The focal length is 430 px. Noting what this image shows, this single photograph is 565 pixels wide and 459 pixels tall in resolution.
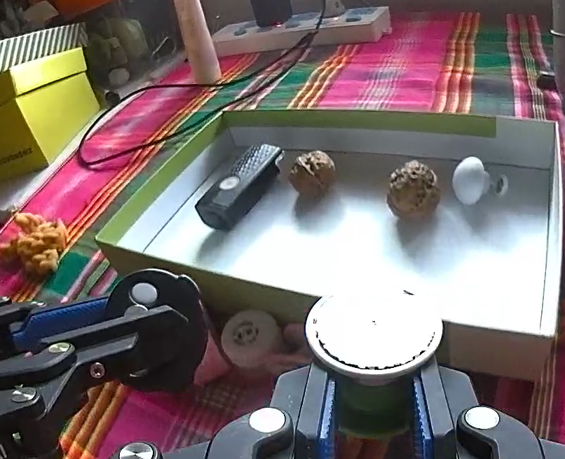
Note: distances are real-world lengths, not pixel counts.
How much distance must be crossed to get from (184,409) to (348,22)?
444mm

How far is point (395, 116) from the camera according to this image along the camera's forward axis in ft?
0.84

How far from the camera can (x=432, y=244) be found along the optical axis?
0.693 ft

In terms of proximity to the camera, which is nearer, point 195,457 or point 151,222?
point 195,457

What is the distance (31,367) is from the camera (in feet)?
0.32

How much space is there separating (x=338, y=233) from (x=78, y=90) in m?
0.46

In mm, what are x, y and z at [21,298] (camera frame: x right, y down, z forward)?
(-208, 52, 291)

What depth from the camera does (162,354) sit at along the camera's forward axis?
0.14m

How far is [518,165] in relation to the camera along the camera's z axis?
231mm

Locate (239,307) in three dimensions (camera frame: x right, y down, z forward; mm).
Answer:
(-21, 36, 200)

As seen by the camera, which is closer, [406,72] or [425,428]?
[425,428]

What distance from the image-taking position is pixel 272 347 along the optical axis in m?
0.18

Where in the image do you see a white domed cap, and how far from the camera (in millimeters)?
[374, 333], 100 millimeters

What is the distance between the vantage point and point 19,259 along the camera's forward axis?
333mm

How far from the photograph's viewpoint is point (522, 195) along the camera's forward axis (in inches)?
8.50

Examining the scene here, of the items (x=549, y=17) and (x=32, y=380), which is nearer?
(x=32, y=380)

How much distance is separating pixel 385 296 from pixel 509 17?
0.52m

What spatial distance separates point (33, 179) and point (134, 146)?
164 mm
